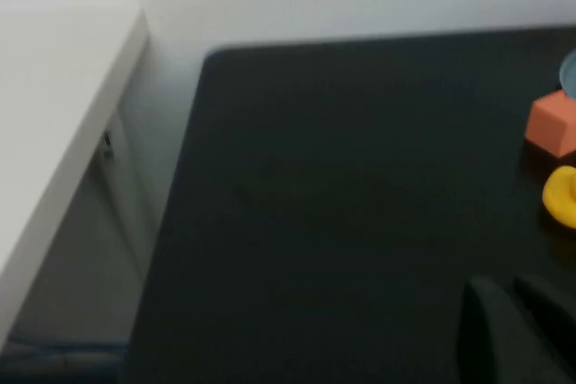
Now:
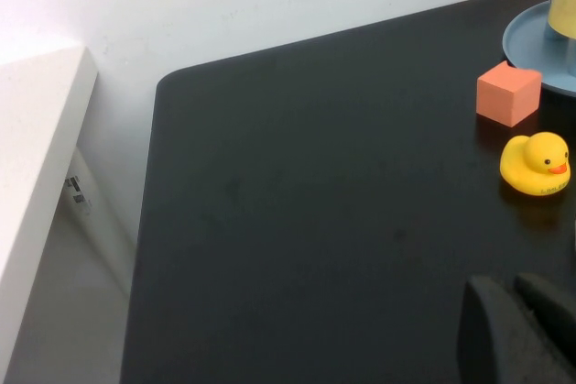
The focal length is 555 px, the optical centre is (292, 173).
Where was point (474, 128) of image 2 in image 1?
[520, 153]
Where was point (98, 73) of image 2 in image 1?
[149, 36]
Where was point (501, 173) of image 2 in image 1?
[543, 202]
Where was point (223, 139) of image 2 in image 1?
[265, 121]
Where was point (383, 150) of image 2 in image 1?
[424, 158]
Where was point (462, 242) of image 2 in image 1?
[494, 263]
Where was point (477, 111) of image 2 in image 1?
[526, 136]
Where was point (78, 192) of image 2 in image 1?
[108, 147]
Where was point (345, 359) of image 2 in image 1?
[360, 358]
